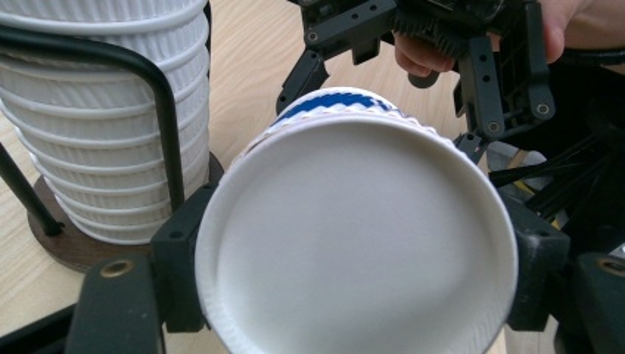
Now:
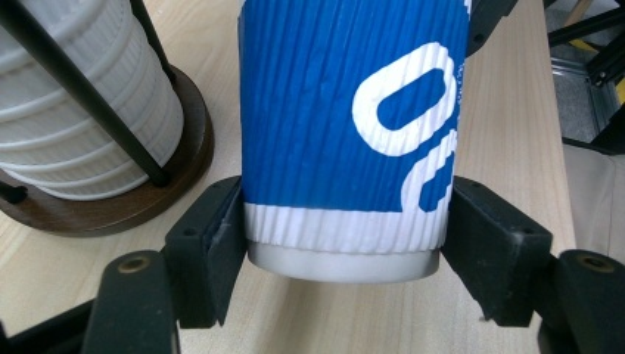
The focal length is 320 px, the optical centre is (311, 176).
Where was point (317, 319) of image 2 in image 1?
out of view
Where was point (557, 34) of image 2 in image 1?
[503, 174]
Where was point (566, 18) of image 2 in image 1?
[509, 162]
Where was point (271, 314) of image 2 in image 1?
out of view
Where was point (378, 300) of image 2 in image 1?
out of view
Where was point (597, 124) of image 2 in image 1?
hidden
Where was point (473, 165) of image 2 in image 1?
hidden
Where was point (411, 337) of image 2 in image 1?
out of view
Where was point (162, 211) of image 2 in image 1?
hidden
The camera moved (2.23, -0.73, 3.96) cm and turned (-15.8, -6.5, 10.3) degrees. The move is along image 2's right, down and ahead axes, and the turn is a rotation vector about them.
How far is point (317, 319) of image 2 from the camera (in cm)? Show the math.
In image 1: out of view, so can't triangulate
Depth by eye ~ 14.1 cm
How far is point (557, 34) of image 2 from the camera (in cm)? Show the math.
In image 1: (503, 174)
Lens distortion: small
With the camera's turn undone = (503, 174) rotated by (15.8, 6.5, -10.3) degrees = (557, 36)
Disparity in y = 36 - 34 = 2 px, too small to triangulate
Depth by eye ~ 112.2 cm
